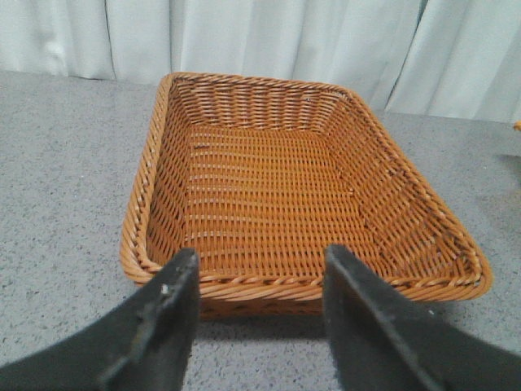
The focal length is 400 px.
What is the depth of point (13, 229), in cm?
32.9
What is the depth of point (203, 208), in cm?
36.8
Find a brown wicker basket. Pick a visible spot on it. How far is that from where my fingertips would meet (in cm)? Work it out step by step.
Where the fingertips would meet: pixel (259, 293), depth ≈ 11.6 cm
Brown wicker basket: pixel (263, 171), depth ≈ 43.5 cm
Ahead = object depth - fingertip depth = 43.5 - 11.6 = 31.9 cm
Right of the fingertips ≈ 0.3 cm
Down from the fingertips ≈ -4.2 cm
Distance = sqrt(ahead^2 + right^2 + down^2) = sqrt(31.9^2 + 0.3^2 + (-4.2)^2) = 32.2 cm
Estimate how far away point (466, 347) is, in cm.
6.3
